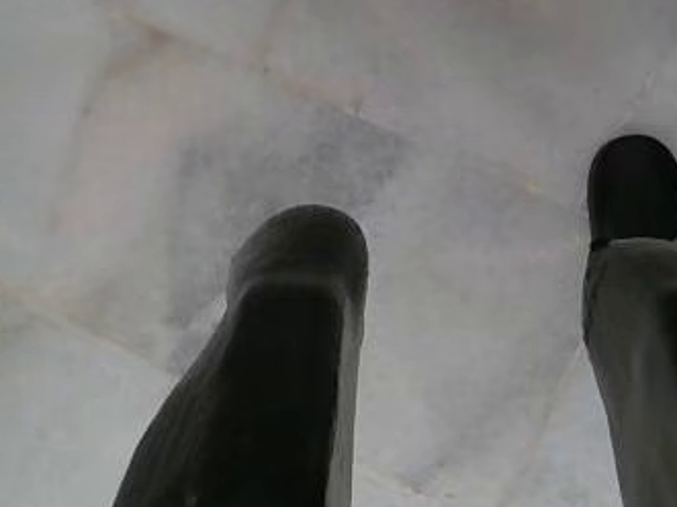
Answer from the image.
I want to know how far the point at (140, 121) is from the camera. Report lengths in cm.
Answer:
69.2 centimetres
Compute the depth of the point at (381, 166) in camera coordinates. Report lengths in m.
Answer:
0.655 metres
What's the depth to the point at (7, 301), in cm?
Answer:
73.8 centimetres
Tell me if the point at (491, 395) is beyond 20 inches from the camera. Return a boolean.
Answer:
true
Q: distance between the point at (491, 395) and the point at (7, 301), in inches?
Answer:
16.4 inches
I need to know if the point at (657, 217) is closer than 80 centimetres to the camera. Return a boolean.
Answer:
true
